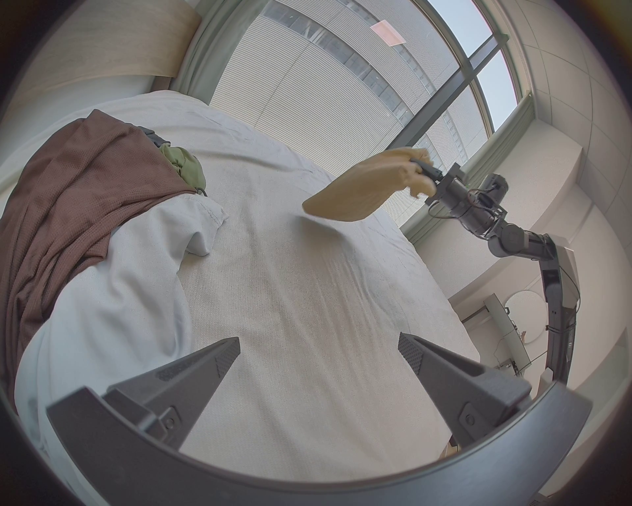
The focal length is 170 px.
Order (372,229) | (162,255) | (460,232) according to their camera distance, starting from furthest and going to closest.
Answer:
(460,232) > (372,229) > (162,255)

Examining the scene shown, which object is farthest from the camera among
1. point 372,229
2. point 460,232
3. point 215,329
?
point 460,232

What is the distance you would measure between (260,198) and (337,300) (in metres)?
0.269

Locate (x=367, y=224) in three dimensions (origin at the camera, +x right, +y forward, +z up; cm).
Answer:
(24.7, 76.9, 13.5)

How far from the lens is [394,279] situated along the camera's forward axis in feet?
1.716

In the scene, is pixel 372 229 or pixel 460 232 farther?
pixel 460 232

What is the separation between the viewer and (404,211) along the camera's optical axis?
67.56 inches

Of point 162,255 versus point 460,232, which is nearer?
point 162,255

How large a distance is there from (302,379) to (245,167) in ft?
1.575

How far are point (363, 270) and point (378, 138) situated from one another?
131.2cm

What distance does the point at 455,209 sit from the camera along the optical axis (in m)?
0.266

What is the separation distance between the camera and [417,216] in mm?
1664

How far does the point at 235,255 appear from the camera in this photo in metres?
0.230

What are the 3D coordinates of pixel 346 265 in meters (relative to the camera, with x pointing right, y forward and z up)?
(0.074, 0.398, -0.027)

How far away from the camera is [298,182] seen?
0.572m

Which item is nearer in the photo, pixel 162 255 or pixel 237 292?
pixel 162 255

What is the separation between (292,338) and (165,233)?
186 mm

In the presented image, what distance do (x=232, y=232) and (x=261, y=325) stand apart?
150mm

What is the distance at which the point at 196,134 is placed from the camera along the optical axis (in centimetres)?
37.2

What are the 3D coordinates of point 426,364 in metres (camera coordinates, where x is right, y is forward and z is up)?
(0.052, 0.062, -0.052)

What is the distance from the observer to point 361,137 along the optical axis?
1.160 meters

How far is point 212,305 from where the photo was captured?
0.544 ft

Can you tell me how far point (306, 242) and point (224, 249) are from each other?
17.6 cm
